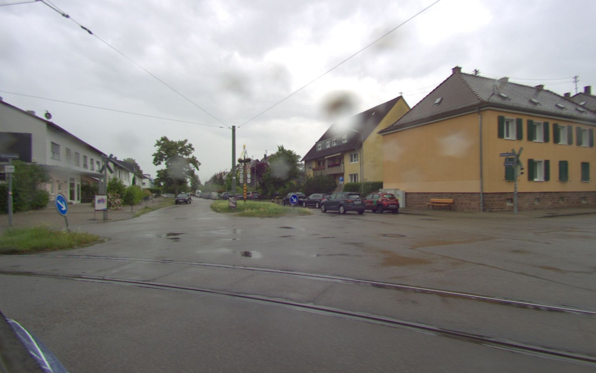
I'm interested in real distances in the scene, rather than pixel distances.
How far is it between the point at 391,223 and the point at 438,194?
1147 centimetres

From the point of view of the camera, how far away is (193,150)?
65049mm

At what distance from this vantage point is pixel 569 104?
1171 inches

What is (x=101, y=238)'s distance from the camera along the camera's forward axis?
10184 mm

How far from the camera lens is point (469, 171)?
22100 millimetres

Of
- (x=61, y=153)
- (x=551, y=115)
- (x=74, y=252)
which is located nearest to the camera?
(x=74, y=252)

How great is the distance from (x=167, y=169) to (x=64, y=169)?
29775mm

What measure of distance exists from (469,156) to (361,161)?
60.1 feet

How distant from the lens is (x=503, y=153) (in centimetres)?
1965

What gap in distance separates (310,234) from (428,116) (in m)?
18.7

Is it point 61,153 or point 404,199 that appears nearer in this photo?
point 404,199

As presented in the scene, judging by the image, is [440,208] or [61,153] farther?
[61,153]

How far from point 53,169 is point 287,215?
20321 mm

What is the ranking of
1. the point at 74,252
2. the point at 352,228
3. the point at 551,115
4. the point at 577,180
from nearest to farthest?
the point at 74,252 → the point at 352,228 → the point at 551,115 → the point at 577,180

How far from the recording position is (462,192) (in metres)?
22.6

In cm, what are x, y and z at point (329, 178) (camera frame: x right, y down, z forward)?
(413, -99, 4176)

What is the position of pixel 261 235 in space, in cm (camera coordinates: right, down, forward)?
(-120, 160, 1072)

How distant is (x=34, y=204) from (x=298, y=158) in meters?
38.8

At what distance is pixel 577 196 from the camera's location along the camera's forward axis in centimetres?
2520

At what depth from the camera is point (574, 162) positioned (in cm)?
2489

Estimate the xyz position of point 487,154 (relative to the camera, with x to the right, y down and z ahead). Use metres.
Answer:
(12.17, -2.00, 20.92)

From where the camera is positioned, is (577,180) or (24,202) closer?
(24,202)

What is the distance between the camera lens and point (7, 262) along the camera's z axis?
6897 mm
